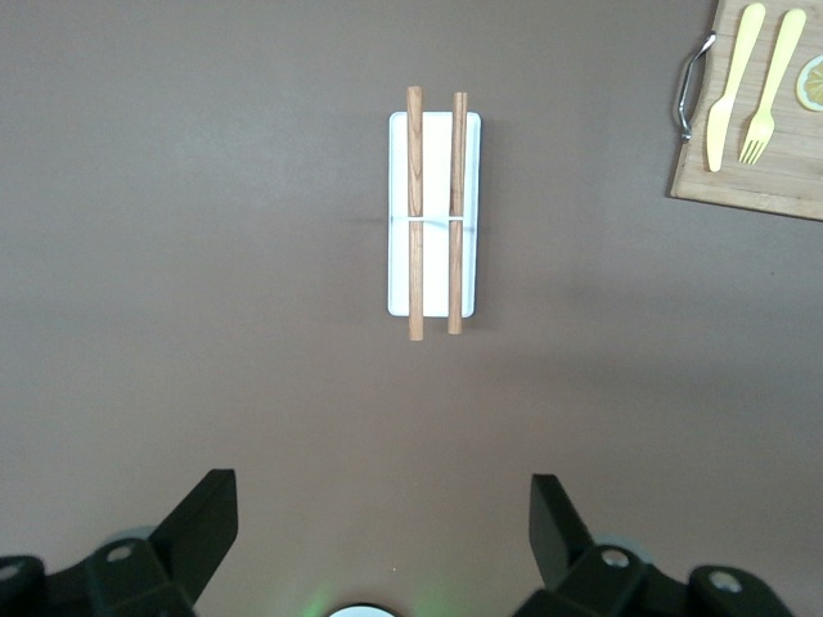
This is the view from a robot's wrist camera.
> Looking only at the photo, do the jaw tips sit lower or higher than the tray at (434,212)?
lower
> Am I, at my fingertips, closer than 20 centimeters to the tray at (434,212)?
no
